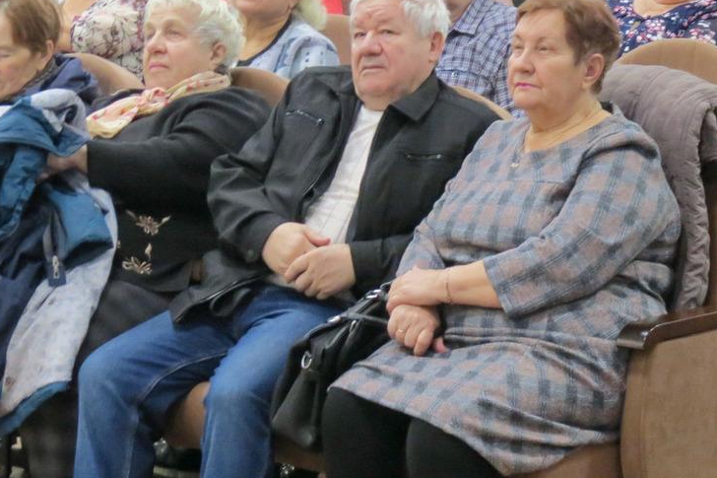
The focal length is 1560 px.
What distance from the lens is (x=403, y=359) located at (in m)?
2.45

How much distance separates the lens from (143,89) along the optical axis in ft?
10.8

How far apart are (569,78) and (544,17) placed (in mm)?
115

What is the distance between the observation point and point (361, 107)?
9.38ft

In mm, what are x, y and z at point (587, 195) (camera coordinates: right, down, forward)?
(349, -66, 2390)

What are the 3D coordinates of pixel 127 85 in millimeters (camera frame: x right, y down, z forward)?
(-505, -336, 3387)

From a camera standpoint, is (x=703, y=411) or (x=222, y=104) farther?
(x=222, y=104)

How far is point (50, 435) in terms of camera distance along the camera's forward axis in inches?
109

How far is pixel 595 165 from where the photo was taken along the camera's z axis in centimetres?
242

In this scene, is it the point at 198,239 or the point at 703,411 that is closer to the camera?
the point at 703,411

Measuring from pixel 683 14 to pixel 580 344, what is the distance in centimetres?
177

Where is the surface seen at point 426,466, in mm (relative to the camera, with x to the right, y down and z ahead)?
(99, 331, 2279)

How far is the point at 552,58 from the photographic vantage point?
2.49m

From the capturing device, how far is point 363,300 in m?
2.59

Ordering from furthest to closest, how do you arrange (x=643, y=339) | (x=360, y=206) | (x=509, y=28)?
(x=509, y=28) → (x=360, y=206) → (x=643, y=339)

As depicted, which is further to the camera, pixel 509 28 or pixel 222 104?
pixel 509 28

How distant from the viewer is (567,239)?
236 centimetres

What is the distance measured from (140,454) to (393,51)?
83cm

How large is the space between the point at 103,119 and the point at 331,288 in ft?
2.42

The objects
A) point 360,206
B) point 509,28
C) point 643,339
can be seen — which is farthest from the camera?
point 509,28

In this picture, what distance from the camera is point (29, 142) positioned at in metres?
2.80

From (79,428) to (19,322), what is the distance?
269 mm

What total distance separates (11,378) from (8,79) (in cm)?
72
